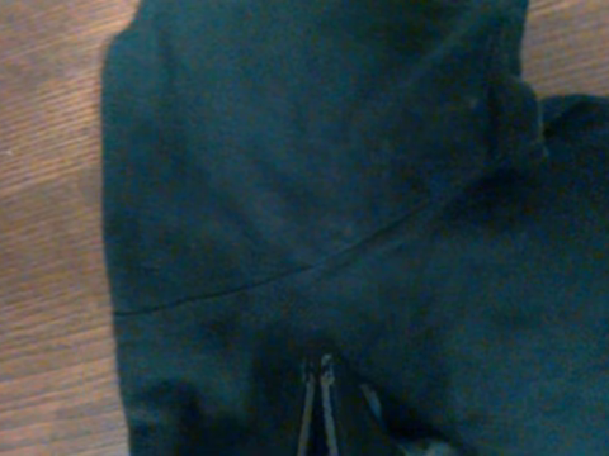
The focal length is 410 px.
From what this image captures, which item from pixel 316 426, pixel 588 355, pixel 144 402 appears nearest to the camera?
pixel 316 426

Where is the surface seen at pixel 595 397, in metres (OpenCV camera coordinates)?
(0.092, 0.053, 0.125)

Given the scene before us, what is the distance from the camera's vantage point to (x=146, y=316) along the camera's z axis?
0.151 meters

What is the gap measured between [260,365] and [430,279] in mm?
66

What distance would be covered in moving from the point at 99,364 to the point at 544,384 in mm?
155

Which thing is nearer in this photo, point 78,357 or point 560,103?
point 560,103

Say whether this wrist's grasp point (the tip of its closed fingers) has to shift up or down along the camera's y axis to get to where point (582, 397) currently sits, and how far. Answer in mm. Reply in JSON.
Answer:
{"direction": "down", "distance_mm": 20}

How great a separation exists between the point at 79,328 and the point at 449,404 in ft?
0.443

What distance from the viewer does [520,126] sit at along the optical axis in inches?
5.16

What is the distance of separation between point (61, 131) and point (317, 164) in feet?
0.325

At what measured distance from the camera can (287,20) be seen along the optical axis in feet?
0.478

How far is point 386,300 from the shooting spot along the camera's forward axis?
0.137 metres

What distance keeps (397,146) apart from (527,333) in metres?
0.074

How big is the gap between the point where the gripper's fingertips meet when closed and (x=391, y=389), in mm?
52

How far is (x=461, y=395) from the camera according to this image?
13.1 centimetres

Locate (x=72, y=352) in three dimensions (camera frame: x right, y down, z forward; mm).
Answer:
(-86, 47, 156)

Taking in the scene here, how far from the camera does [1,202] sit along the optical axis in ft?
0.531

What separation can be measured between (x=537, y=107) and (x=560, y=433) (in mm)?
106

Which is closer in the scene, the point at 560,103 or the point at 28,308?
the point at 560,103

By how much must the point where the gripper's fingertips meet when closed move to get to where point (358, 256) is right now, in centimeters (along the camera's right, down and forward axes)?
(1.5, -2.4, 4.4)

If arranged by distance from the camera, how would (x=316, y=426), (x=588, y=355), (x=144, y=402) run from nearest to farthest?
(x=316, y=426)
(x=588, y=355)
(x=144, y=402)

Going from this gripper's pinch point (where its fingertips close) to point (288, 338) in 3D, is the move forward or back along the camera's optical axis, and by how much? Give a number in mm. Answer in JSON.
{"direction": "forward", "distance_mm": 47}

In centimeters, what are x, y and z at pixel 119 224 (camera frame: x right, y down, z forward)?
(-6.8, -0.1, 15.4)

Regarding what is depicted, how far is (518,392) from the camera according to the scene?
0.420 feet

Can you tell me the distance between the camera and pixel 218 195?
0.486 feet

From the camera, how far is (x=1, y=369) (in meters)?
0.160

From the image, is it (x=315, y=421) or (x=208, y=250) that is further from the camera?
(x=208, y=250)
